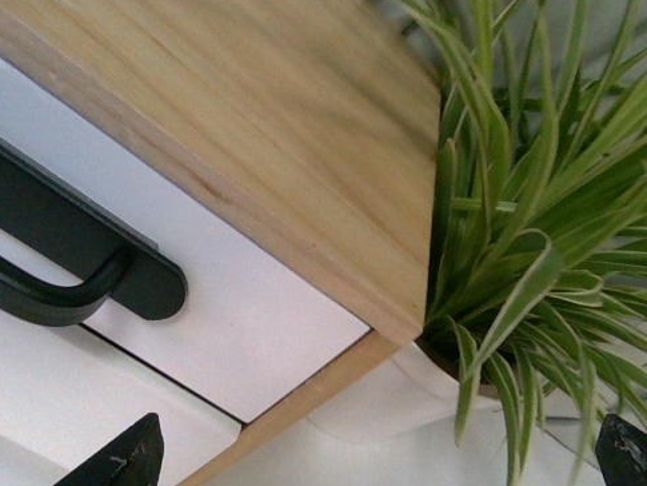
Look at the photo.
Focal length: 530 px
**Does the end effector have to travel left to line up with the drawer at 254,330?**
Yep.

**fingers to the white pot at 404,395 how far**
25.2 cm.

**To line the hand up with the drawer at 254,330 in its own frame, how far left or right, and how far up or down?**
Left 3.3 cm, down 2.8 cm.

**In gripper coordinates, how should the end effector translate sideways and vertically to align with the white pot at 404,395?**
Right 4.2 cm, down 15.2 cm.

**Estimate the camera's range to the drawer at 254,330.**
18.3 cm.

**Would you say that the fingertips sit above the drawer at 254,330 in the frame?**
Nope.

